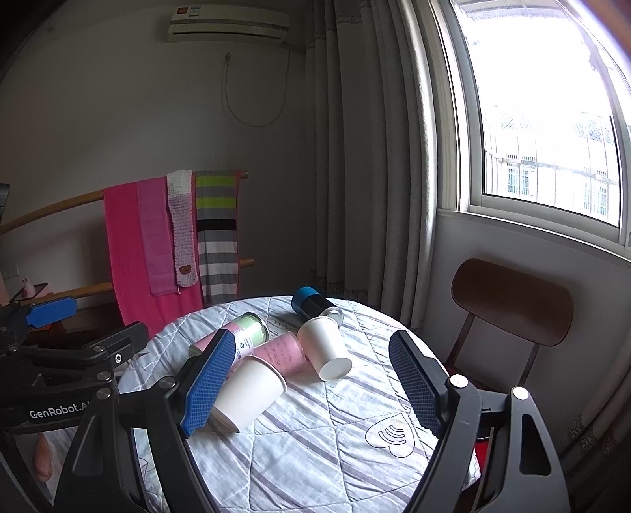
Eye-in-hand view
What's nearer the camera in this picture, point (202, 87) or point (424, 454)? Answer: point (424, 454)
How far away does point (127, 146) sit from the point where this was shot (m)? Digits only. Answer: 0.973
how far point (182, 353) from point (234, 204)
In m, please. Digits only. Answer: 0.906
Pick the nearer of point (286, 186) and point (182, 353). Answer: point (182, 353)
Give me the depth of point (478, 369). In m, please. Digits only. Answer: 0.682
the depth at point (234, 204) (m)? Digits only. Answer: 1.136
